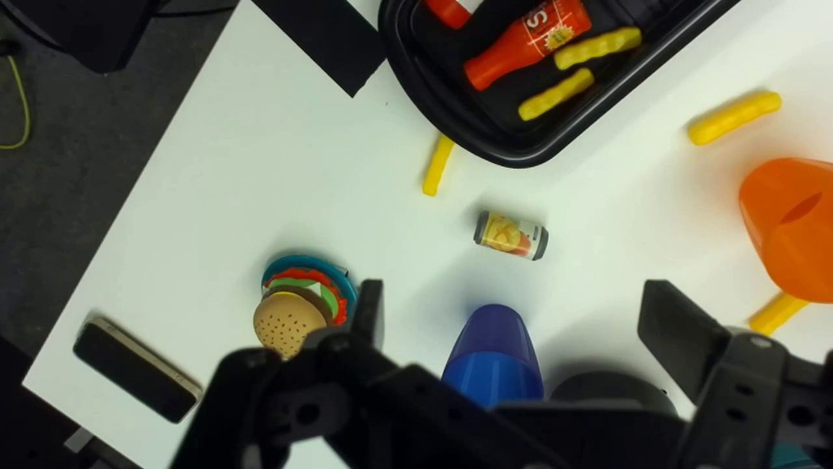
To grasp the small can, the gripper must open about 26 millimeters.
When the orange cup and the small can are compared by camera distance, the farther is the small can.
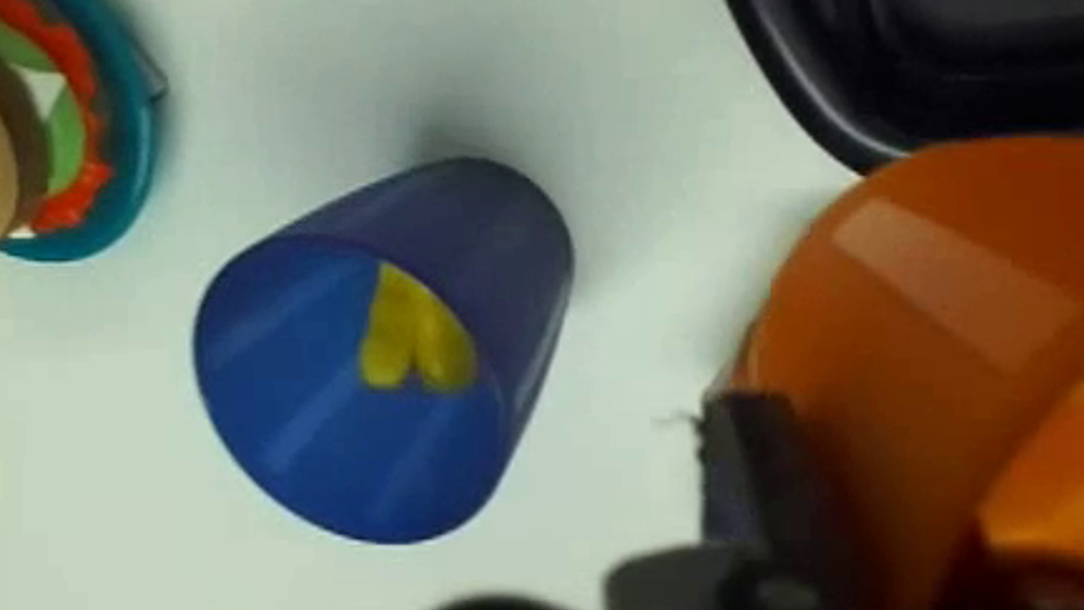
To grasp the dark blue cup, the gripper must open about 75 millimeters.
